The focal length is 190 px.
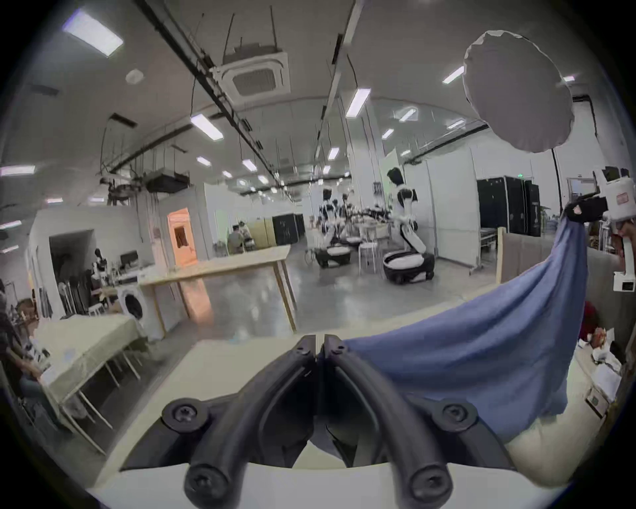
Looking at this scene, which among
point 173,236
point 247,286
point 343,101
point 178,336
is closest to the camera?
point 178,336

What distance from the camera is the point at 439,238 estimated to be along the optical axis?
9.468 ft

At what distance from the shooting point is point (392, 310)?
1.820 m

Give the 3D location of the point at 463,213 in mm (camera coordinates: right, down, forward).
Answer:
(2180, -624, 2229)

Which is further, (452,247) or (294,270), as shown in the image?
(294,270)

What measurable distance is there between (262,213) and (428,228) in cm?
647.7

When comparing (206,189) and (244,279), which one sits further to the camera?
(206,189)

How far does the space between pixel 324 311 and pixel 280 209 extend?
251.60 inches

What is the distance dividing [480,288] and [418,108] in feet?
24.649

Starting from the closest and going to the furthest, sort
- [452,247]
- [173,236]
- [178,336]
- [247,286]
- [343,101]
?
[178,336]
[452,247]
[247,286]
[343,101]
[173,236]

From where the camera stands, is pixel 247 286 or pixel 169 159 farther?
pixel 169 159

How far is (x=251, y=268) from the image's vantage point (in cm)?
158.2

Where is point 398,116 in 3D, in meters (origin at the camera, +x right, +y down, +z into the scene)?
(3.390, -5.830, 6.034)

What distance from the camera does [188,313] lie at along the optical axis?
2.260 meters

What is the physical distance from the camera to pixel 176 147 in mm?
5468

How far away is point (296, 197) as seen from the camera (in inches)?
316.43

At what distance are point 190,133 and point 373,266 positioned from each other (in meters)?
7.556

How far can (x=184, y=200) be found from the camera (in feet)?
18.834

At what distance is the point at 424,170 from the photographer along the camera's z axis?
286.4 cm

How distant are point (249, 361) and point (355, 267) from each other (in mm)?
2969

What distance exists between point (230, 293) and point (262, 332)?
71.28 inches

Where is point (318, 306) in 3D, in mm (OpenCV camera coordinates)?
(-1, 631, 2255)

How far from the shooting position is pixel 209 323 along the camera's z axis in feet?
6.878
